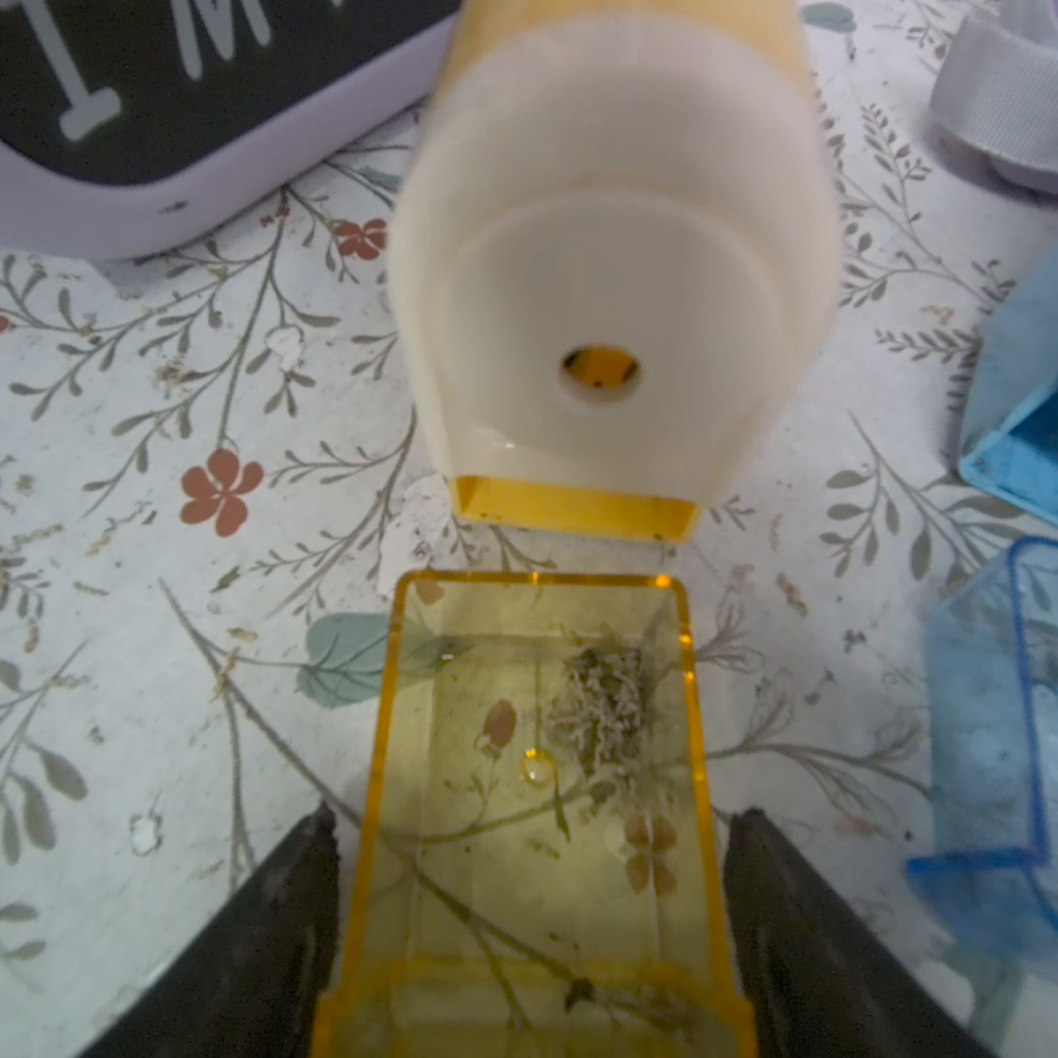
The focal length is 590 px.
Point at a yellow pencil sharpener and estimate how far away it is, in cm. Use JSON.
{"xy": [612, 275], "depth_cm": 5.3}
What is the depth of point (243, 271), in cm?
15.4
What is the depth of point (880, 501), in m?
0.130
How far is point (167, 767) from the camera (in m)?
0.104
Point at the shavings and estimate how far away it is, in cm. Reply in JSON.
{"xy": [598, 707], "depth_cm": 10.9}
